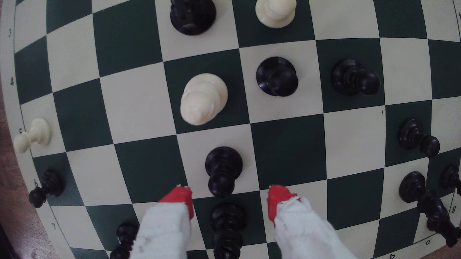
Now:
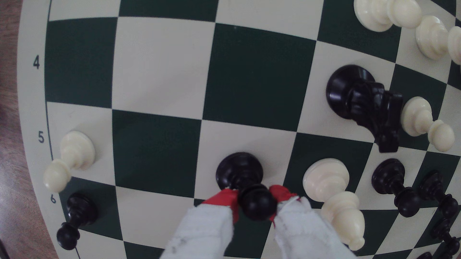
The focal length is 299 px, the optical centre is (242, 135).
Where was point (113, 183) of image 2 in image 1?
[64, 150]
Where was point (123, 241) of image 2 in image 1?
[85, 206]
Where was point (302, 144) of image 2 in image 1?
[172, 71]
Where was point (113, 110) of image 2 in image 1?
[54, 93]
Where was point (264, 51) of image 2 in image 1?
[123, 17]
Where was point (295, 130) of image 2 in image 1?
[162, 62]
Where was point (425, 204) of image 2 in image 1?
[359, 106]
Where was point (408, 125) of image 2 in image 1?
[264, 20]
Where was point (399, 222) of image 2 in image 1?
[335, 133]
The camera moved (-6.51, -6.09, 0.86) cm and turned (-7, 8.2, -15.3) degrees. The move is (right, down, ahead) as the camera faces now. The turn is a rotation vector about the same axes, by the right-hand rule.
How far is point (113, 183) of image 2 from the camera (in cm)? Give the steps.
In image 1: (64, 150)
Lens distortion: too large to triangulate
Depth ≈ 12.3 cm
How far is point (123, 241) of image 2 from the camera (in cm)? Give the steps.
In image 1: (85, 206)
Lens distortion: too large to triangulate
Depth ≈ 13.9 cm
